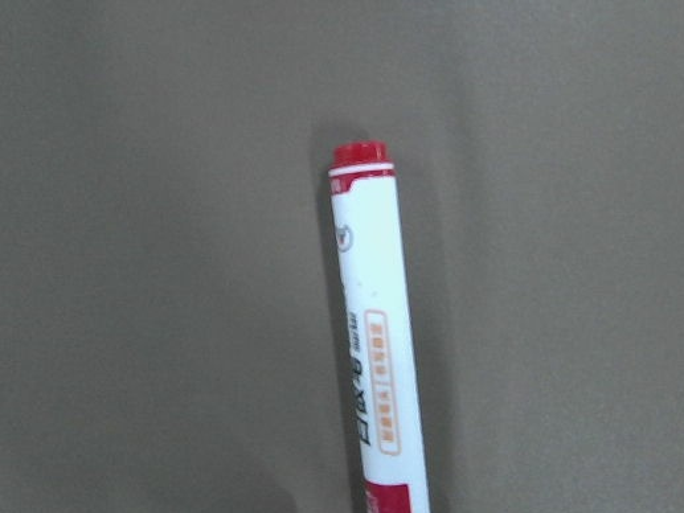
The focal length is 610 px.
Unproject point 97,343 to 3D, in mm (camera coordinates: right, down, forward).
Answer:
(-60, 21, 150)

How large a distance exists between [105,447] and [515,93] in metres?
0.132

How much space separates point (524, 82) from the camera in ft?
0.486

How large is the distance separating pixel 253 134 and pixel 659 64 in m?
0.100

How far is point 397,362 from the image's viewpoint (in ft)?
0.440

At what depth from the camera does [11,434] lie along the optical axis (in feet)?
0.494

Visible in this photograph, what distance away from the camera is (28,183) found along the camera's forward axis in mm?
149

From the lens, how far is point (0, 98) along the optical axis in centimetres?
14.8

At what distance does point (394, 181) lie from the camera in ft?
0.487

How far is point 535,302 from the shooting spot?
0.151 m

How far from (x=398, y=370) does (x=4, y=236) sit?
0.101 m

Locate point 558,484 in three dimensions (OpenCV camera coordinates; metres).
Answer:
(0.054, 0.056, 0.153)

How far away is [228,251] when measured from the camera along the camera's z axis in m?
0.150

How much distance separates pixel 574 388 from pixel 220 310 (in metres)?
0.089

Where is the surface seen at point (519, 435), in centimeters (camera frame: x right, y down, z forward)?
(4.4, 4.4, 15.2)

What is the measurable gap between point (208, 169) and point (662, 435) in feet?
0.423

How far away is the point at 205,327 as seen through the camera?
0.151 meters

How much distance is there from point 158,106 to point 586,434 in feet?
0.433
